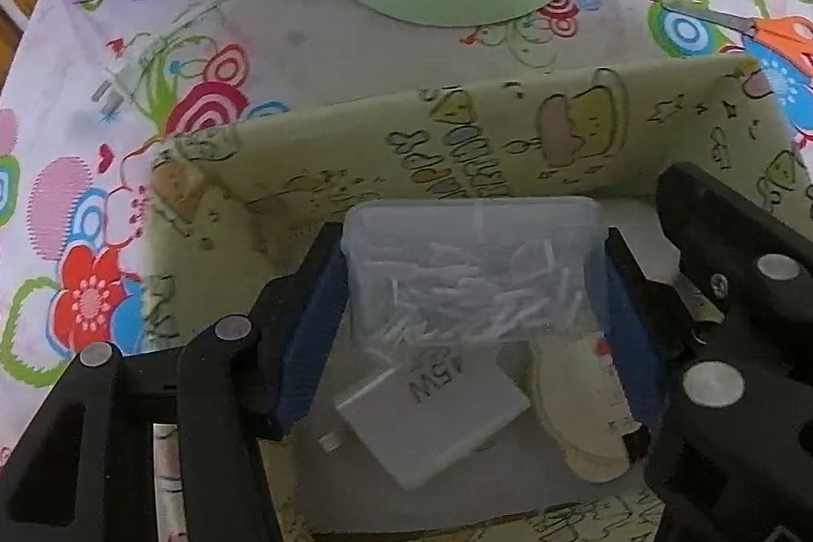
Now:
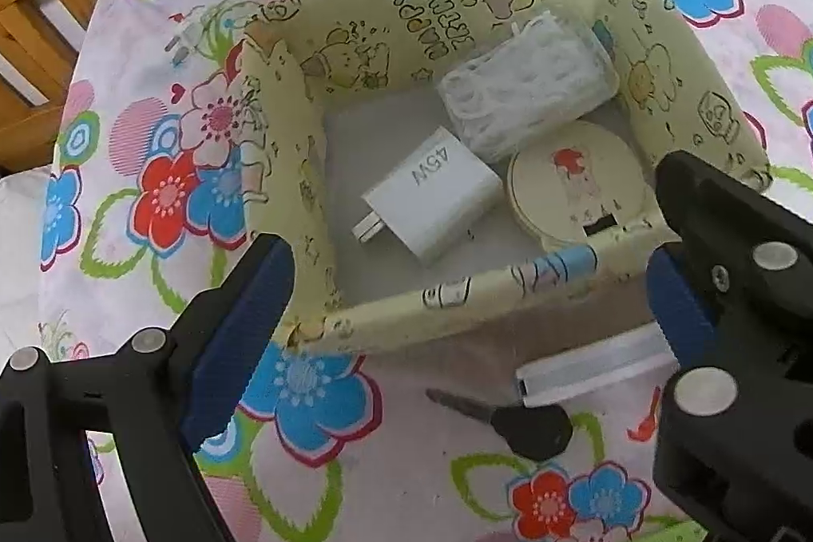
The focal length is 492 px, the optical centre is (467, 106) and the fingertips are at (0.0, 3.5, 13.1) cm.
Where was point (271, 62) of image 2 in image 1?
[193, 229]
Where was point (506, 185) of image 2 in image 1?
[531, 392]
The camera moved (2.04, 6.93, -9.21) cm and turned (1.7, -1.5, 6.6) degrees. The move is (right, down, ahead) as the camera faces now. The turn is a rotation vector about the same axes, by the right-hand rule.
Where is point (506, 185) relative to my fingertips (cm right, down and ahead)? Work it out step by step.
Same point in image 1: (531, 392)
Lens distortion: too large to triangulate
Estimated depth ≈ 24.8 cm
Right of the camera = (x - centre x) × depth / focal length = (506 - 467) × 24.8 / 492 = 2.0 cm
Down from the camera = (y - centre y) × depth / focal length = (185 - 106) × 24.8 / 492 = 4.0 cm
Offset = (right, down, depth) - fingertips = (2.0, 4.0, 24.8) - (0.0, 3.5, 13.1) = (2.0, 0.5, 11.7) cm
Is that point where the fingertips would close? no
